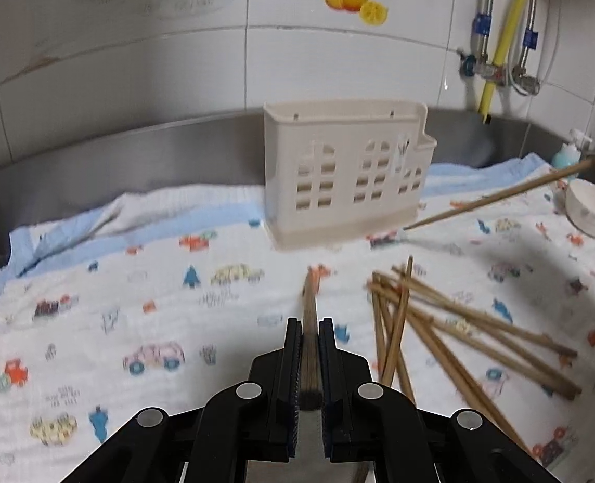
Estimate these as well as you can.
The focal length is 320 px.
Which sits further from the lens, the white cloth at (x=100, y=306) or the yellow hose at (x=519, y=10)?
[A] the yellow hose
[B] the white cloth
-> A
